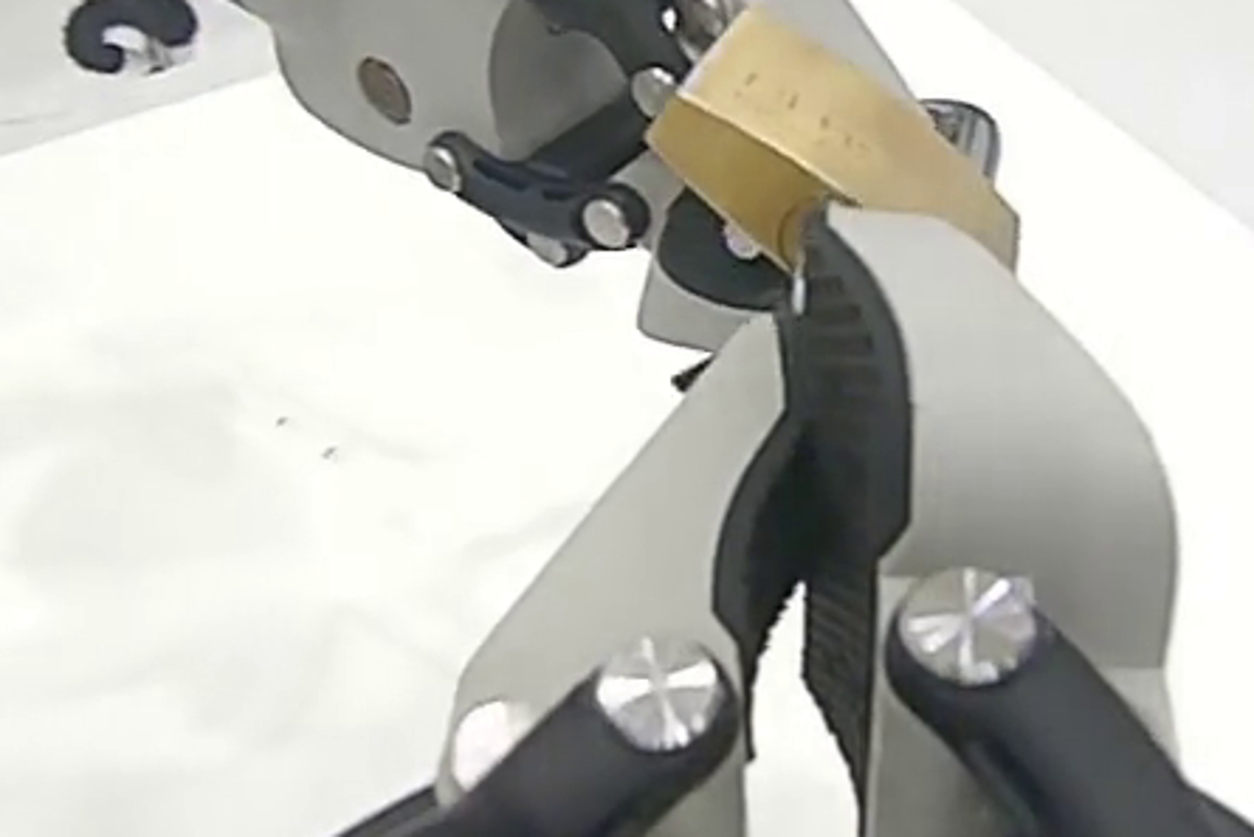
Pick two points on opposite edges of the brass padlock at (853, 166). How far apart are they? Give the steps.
True size ≈ 3.0 cm
Endpoints: (776, 263), (910, 96)
Apparent size = sqrt((910 - 776)^2 + (263 - 96)^2) = 214 px
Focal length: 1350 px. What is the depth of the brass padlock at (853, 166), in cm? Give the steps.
Distance = focal length * true size / apparent size = 1350 * 3.0 / 214 = 18.9 cm
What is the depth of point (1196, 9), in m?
2.007
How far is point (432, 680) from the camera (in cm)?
38.1
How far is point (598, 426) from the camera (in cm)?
45.1
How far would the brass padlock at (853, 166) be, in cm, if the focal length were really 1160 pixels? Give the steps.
Distance = focal length * true size / apparent size = 1160 * 3.0 / 214 = 16.3 cm
